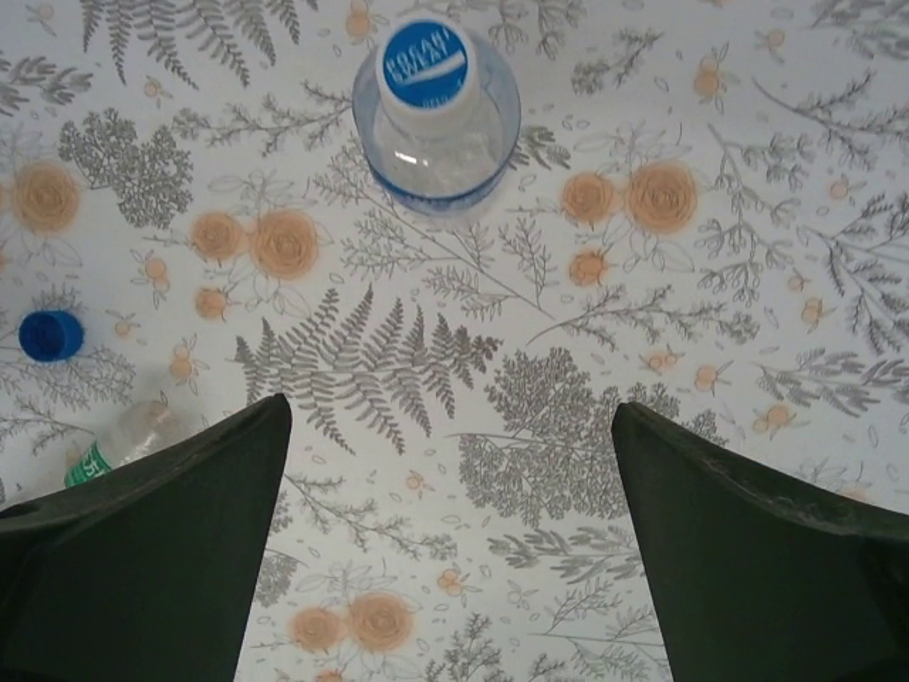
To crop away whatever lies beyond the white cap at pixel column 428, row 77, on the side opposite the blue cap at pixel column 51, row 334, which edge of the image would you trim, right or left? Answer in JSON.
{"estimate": "right"}
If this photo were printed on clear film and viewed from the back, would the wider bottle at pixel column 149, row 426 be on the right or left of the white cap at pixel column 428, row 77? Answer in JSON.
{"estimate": "right"}
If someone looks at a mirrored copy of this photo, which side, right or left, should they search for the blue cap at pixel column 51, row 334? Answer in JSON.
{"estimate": "right"}
